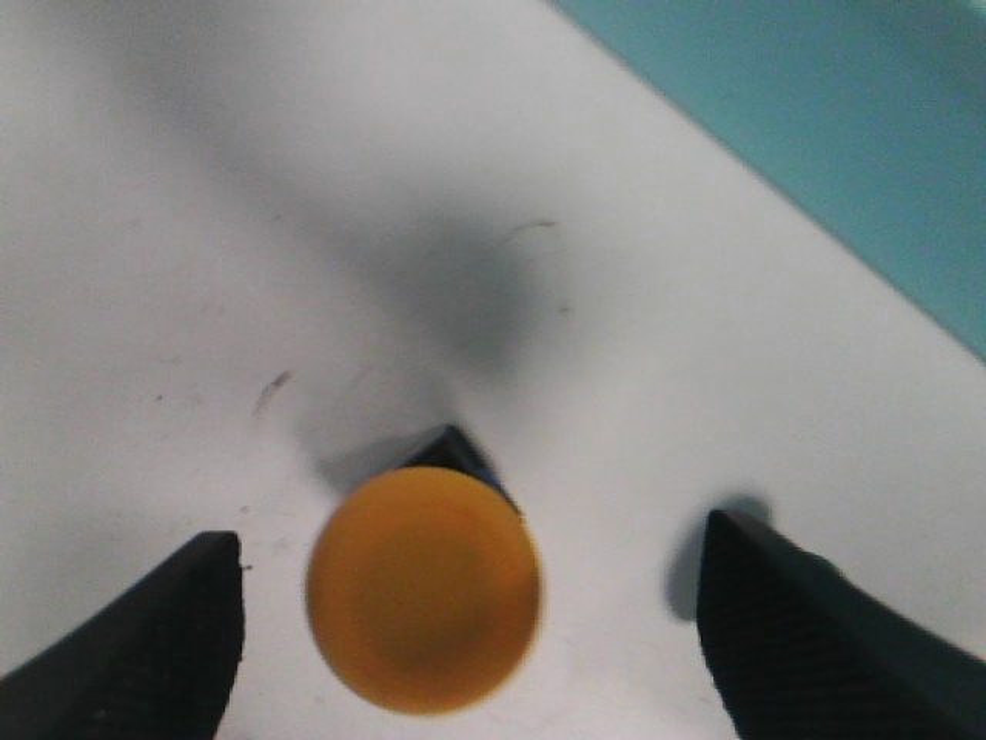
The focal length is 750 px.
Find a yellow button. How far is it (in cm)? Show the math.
Pixel: (422, 571)
Edge pixels: (307, 590), (539, 590)
Apparent span = 539 - 307 = 232 px
Real span ≈ 3.6 cm
Depth = focal length × real span / apparent span = 750 × 3.6 / 232 = 11.6 cm
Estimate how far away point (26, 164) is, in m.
0.181
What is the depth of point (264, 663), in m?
0.183
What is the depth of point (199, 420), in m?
0.183
